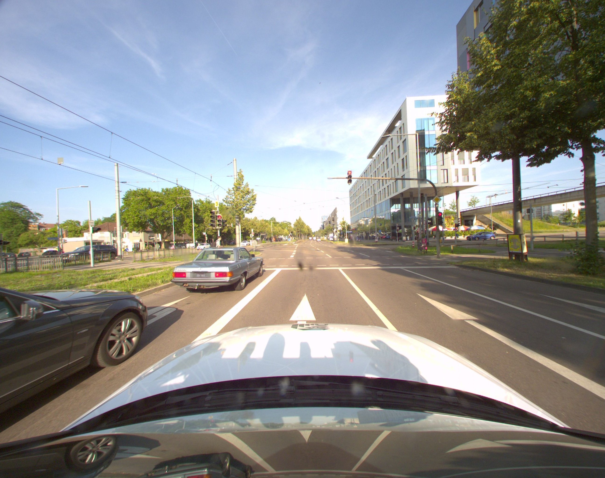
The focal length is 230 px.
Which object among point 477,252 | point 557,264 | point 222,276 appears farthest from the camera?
point 477,252

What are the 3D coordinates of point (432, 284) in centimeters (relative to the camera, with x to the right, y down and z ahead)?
(402, 147, 722)

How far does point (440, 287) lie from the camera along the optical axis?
6768mm

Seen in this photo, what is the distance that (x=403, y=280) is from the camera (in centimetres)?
789

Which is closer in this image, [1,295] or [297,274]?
[1,295]

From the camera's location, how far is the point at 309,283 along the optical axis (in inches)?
298

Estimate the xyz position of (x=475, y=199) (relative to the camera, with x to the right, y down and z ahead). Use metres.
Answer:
(50.49, -11.10, 67.64)

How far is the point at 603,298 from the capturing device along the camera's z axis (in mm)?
5302

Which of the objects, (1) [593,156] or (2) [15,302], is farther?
(1) [593,156]

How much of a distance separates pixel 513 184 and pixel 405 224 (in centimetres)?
4831

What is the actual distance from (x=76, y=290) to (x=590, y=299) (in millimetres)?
9888

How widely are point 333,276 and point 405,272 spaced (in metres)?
3.27

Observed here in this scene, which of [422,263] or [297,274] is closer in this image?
[297,274]

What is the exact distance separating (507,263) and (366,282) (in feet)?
24.7

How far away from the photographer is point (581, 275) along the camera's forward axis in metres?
7.33

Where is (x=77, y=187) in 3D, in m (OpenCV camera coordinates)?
(-30.95, -6.67, 30.54)

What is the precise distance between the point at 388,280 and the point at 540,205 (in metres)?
54.5

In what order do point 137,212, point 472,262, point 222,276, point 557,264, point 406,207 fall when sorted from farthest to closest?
point 406,207 > point 137,212 > point 472,262 > point 557,264 > point 222,276

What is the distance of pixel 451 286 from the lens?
6.85 meters

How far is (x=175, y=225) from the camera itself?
57.0 meters

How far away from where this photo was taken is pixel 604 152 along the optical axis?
6913mm

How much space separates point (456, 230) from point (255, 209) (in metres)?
56.4

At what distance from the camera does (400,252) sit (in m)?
19.6
